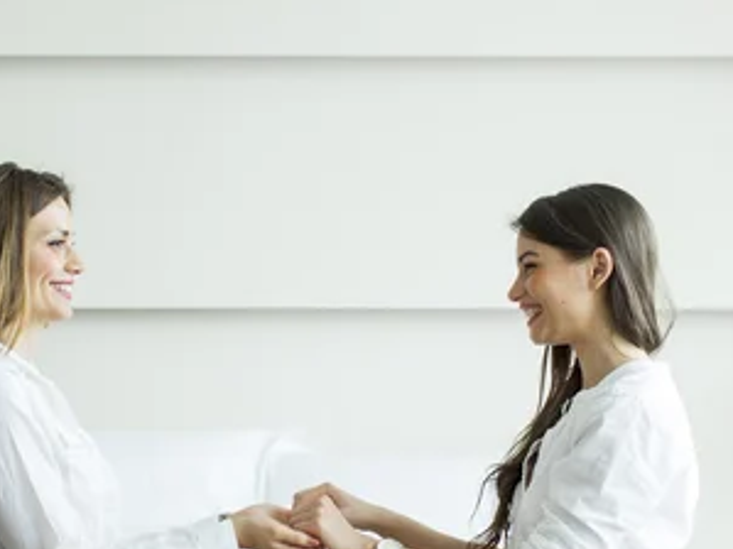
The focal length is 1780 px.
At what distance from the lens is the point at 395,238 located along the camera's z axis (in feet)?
12.4

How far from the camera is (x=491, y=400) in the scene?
379cm

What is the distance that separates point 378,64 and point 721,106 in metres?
0.74

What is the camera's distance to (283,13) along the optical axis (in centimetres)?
380

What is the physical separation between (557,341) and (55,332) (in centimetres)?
157

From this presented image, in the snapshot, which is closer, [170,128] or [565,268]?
[565,268]

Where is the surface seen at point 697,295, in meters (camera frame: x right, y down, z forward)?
(0.70, 0.04, 3.80)

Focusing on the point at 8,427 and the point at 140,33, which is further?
the point at 140,33

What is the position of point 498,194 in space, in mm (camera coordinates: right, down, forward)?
(281, -170, 3809)

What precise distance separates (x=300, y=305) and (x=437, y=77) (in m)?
0.58

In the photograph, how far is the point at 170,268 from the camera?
148 inches

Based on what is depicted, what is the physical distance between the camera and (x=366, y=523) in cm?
267

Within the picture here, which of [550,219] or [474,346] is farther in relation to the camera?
[474,346]

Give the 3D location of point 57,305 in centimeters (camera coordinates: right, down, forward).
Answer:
(-44, 4, 252)

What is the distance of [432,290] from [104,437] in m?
0.77

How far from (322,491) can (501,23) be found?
1.54 meters

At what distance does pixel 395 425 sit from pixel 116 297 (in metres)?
0.65

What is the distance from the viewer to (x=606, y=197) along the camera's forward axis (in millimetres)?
2412

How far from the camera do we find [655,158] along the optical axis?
12.6 ft

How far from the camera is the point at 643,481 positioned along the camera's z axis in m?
2.26

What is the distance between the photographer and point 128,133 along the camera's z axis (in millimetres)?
3788
